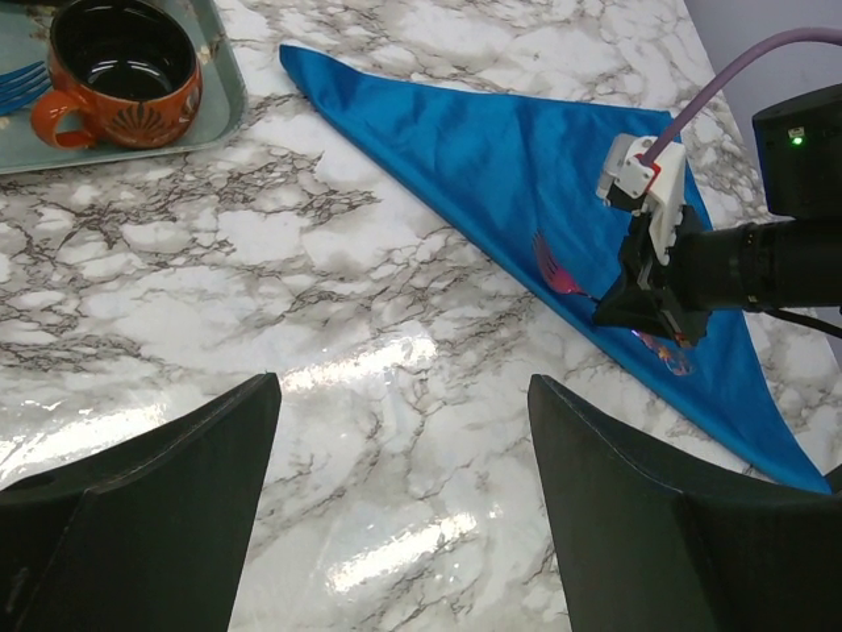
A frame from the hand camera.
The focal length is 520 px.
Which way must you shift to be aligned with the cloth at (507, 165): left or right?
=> right
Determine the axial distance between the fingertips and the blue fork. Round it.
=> roughly 0.23 m
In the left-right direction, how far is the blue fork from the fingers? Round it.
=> left by 0.24 m
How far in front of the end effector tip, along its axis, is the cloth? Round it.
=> roughly 0.34 m
